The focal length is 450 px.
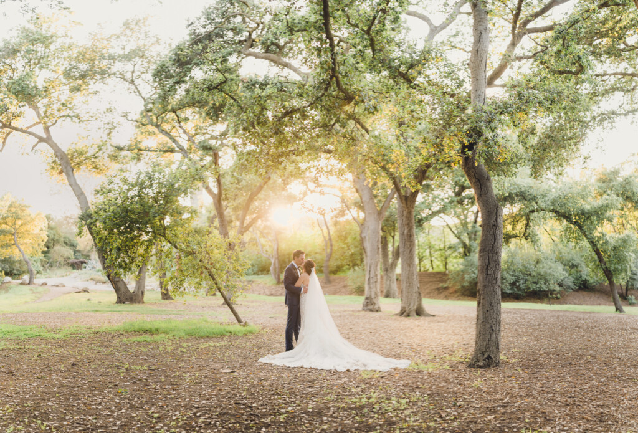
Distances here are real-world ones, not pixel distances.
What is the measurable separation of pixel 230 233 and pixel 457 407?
34.6 feet

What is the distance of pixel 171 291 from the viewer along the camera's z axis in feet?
43.1

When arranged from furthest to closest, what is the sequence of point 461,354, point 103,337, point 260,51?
point 260,51 → point 103,337 → point 461,354

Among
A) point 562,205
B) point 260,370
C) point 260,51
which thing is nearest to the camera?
point 260,370

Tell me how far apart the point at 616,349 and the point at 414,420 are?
785 centimetres

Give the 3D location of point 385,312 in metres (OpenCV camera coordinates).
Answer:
(3.10, 4.48, 21.23)

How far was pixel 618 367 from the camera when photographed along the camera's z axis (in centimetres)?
872

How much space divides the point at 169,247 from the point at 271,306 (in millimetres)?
13622

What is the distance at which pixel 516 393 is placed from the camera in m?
6.70

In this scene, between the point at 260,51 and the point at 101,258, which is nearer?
the point at 260,51

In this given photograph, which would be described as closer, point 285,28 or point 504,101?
point 504,101

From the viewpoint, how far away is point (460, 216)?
3869 cm

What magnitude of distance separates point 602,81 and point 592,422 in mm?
13836

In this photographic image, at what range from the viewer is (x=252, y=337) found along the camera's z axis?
12.9 metres

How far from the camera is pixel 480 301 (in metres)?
8.70

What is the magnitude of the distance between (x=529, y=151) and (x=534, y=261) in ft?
71.1

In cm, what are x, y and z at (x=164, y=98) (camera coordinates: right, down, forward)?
(-555, -424, 1628)

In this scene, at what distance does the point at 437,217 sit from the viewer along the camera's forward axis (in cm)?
3716

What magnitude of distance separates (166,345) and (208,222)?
92.5 feet

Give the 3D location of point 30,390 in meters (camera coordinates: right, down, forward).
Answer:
(-4.43, 2.67, 6.98)

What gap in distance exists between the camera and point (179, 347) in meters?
11.4

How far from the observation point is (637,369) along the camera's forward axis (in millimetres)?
8500
